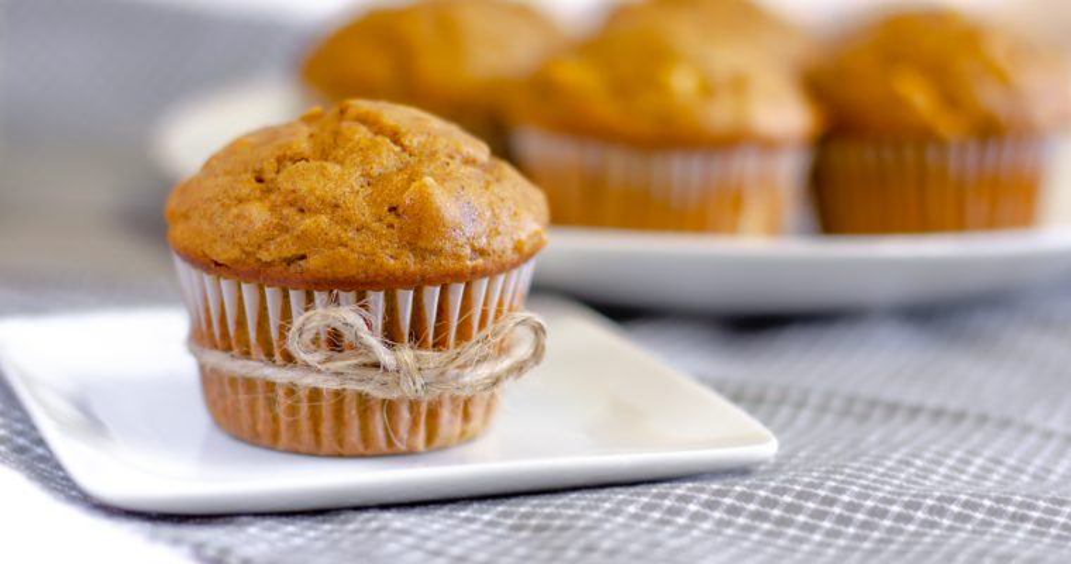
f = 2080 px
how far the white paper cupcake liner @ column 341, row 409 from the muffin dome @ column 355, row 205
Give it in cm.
3.9
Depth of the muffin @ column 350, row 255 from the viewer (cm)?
37.1
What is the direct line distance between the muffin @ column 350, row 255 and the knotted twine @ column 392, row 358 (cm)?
2.1
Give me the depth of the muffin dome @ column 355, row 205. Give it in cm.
37.6
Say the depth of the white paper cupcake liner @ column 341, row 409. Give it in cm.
38.8
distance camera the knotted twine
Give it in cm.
37.8
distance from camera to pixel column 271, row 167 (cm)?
38.5
